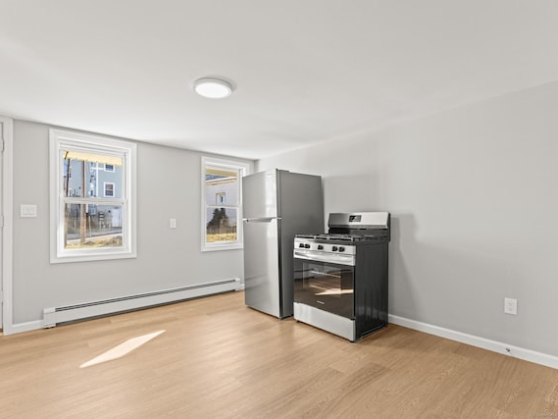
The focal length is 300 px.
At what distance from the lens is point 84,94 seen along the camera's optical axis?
247cm

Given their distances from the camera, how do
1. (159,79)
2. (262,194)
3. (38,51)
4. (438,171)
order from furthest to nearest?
(262,194) → (438,171) → (159,79) → (38,51)

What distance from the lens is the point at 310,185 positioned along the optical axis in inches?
154

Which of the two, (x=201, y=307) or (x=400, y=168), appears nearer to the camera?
(x=400, y=168)

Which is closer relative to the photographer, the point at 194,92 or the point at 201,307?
the point at 194,92

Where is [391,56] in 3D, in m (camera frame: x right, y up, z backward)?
(0.74, 1.01, -2.01)

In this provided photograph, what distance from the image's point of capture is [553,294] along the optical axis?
2.37 metres

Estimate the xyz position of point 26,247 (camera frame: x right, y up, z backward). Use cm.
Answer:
(-266, -40, -309)

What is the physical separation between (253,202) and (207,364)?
2.04 metres

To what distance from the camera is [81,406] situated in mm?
1817

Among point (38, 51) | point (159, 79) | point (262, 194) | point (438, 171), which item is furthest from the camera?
point (262, 194)

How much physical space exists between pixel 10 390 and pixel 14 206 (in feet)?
6.11

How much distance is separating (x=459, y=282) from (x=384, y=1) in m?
2.45

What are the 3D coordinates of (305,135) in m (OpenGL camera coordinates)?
(0.33, 0.92, -3.80)

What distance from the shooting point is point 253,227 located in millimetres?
3903

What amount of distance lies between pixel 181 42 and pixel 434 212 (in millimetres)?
2653

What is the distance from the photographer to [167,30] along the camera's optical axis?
1.67 meters

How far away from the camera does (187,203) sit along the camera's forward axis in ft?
14.3

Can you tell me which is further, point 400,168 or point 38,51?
point 400,168

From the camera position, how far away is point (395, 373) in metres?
2.26

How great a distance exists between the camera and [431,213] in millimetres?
3048

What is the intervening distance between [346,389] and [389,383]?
323 mm

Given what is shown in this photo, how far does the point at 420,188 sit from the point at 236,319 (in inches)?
96.6
